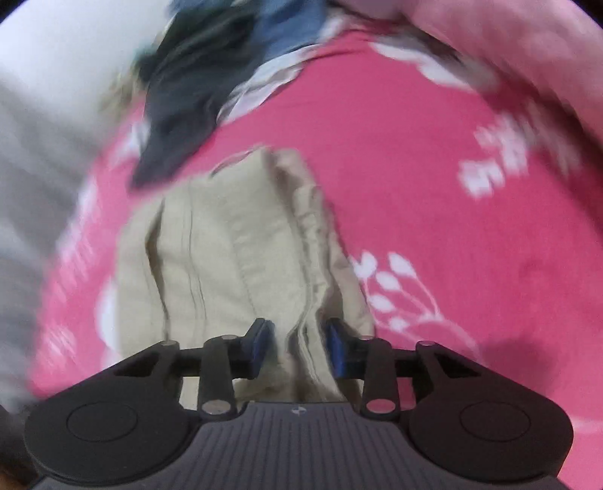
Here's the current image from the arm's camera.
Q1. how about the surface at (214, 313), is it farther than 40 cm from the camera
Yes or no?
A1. no

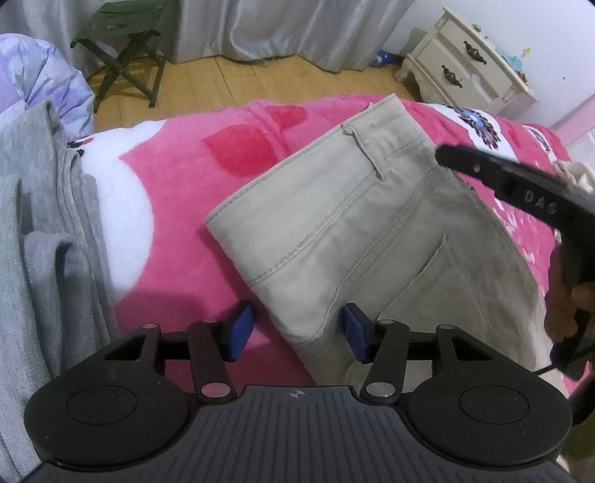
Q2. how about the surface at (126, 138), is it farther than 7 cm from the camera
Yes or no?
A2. yes

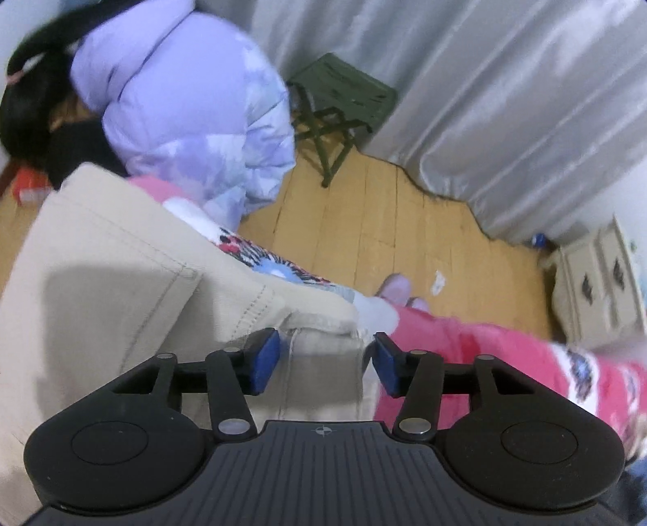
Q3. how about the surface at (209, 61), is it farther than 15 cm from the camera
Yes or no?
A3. yes

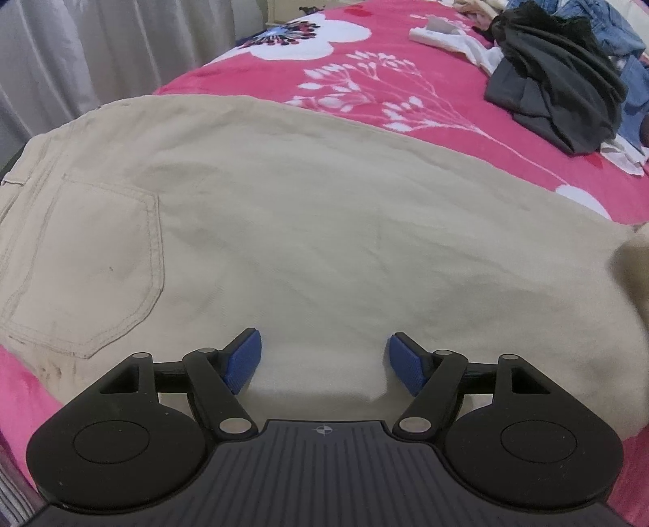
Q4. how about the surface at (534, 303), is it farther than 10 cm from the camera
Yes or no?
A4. yes

